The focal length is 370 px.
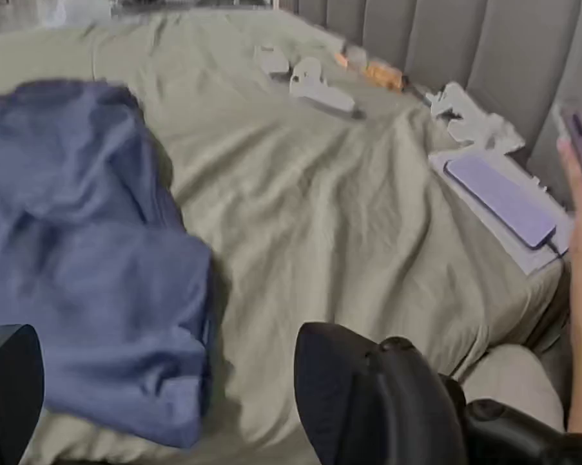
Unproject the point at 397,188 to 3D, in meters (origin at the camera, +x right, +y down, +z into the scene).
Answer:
(0.124, -0.046, 0.419)

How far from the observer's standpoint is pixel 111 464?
0.172 m

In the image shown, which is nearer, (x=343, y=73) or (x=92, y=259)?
(x=92, y=259)

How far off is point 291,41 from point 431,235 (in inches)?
24.70

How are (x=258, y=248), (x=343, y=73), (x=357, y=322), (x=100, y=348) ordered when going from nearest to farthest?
(x=100, y=348)
(x=357, y=322)
(x=258, y=248)
(x=343, y=73)

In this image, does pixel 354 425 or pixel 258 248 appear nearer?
pixel 354 425

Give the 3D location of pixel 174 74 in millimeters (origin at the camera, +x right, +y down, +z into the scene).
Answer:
(-192, -274, 568)

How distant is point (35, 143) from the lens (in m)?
0.355

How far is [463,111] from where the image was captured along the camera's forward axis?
0.555 meters

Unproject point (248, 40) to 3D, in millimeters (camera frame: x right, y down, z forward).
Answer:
(-79, -441, 766)

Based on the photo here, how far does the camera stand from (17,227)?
25.1 centimetres

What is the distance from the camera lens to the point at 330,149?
0.455 meters

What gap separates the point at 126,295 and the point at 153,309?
0.021 metres

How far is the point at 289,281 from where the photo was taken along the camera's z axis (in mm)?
295

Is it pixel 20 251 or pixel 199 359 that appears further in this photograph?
pixel 20 251

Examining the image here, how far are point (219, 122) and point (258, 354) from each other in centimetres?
32.6

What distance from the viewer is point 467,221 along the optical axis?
0.394 metres

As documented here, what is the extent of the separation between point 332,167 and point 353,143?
0.071 m

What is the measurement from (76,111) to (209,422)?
0.400 metres

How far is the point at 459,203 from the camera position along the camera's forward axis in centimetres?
41.6

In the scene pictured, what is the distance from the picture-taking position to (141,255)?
256mm

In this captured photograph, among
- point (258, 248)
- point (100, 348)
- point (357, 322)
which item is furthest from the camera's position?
point (258, 248)

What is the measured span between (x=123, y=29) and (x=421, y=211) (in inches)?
33.43
